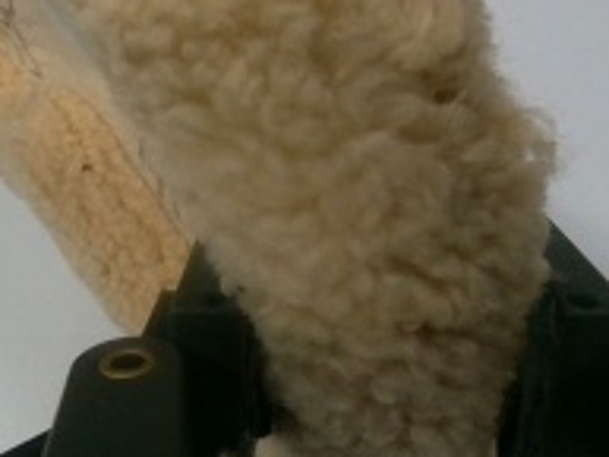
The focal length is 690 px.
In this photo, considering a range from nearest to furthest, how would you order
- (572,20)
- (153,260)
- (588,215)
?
(153,260)
(588,215)
(572,20)

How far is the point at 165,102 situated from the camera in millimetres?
73

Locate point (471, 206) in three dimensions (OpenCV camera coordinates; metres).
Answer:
(0.018, -0.002, 0.074)

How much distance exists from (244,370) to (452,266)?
0.087 ft

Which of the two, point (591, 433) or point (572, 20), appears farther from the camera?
point (572, 20)

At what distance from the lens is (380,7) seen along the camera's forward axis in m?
0.07

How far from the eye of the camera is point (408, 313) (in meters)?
0.07

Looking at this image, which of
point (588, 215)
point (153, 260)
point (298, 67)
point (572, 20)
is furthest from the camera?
point (572, 20)

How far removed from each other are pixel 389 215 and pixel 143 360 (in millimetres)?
32

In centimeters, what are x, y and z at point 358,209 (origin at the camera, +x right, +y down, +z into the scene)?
(0.6, -0.2, 7.3)

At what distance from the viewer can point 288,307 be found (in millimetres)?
77

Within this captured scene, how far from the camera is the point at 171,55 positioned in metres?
0.07

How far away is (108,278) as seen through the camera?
0.533 ft

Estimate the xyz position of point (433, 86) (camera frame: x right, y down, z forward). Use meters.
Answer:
(0.013, -0.015, 0.072)

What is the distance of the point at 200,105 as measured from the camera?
73 mm

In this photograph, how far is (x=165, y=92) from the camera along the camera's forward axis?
2.87 inches

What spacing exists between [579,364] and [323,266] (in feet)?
0.10

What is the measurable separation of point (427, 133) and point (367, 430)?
1.40 inches

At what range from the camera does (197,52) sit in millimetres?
71

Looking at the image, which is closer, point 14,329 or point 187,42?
point 187,42

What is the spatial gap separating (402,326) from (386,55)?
0.03 m

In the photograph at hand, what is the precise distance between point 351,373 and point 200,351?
1.8cm
